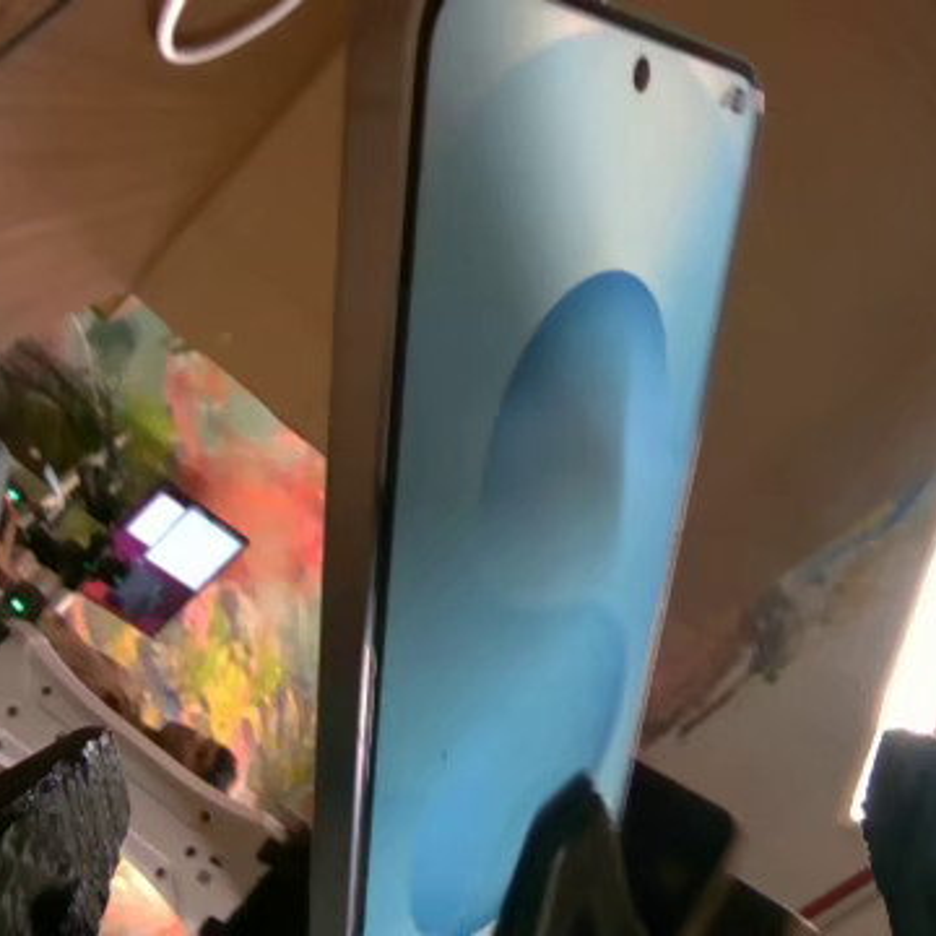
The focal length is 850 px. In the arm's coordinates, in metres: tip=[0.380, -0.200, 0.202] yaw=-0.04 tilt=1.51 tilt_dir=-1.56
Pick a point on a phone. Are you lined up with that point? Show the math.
Phone: pixel (583, 113)
Where the gripper would land, going straight down: (448, 733)
Error right in the picture ≈ 0.054 m
Error up in the picture ≈ -0.011 m (measured in the arm's xy plane; from this camera angle, the point appears above the landing spot)
Picture right, in the arm's axes = (cos(yaw), sin(yaw)) = (cos(-0.04), sin(-0.04)) = (0.999, -0.040)
Picture up, in the arm's axes = (-sin(yaw), cos(yaw)) = (0.040, 0.999)
Move = error right × picture right + error up × picture up = 0.054 × (0.999, -0.040) + (-0.011) × (0.040, 0.999) = (0.054, -0.013) m
Goal = tip + move = (0.380, -0.200) + (0.054, -0.013) = (0.434, -0.213) m
Length of the move = √(0.054² + (-0.013)²) = 0.056 m
Lined up (within 0.02 m)? 0.056 ≥ 0.02, so no
